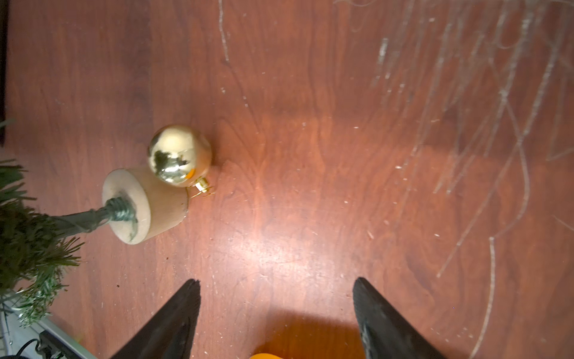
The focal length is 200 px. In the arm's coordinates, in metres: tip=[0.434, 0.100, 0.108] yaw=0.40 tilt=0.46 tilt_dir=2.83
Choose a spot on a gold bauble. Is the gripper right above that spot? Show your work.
Gold bauble: pixel (180, 156)
Going straight down, the gripper lands at: (315, 219)
Offset right in the picture ≈ -0.110 m
Offset up in the picture ≈ 0.052 m
Picture right, in the arm's axes = (cos(yaw), sin(yaw)) = (cos(0.40), sin(0.40)) = (0.921, 0.389)
Picture up, in the arm's axes = (-sin(yaw), cos(yaw)) = (-0.389, 0.921)
Move = offset right × picture right + offset up × picture up = -0.110 × (0.921, 0.389) + 0.052 × (-0.389, 0.921) = (-0.122, 0.005) m
Goal = tip + move = (0.434, 0.100) + (-0.122, 0.005) = (0.312, 0.105) m
Length of the move = √((-0.122)² + 0.005²) = 0.122 m
Lined up (within 0.02 m)? 0.122 ≥ 0.02, so no
